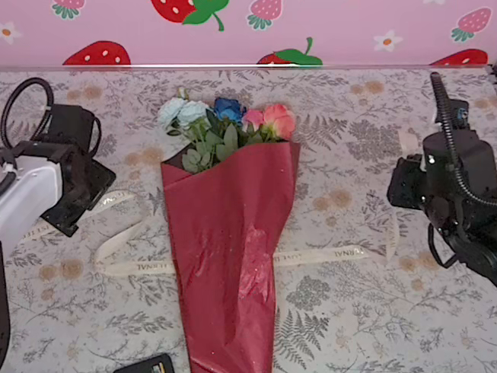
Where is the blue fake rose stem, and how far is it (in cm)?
(230, 109), 108.0 cm
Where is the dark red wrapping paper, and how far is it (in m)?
(230, 218), 0.928 m
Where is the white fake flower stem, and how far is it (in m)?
(180, 112), 1.089 m
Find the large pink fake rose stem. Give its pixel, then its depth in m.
(279, 122), 1.094 m
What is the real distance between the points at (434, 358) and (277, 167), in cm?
38.2
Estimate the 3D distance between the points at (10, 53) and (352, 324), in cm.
90.1
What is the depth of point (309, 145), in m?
1.113
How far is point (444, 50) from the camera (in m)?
1.251
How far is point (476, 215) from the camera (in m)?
0.575
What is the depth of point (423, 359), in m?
0.848
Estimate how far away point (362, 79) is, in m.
1.235
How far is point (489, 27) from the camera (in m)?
1.202
